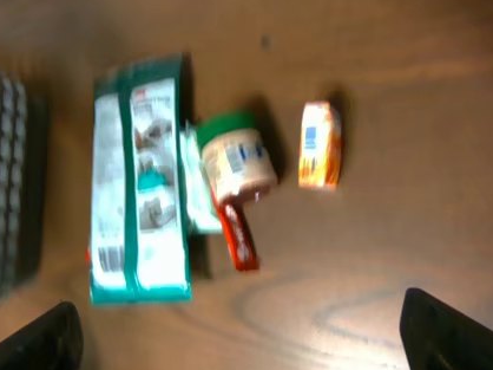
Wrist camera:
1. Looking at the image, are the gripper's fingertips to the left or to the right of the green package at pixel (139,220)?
Right
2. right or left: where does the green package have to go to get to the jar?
Right
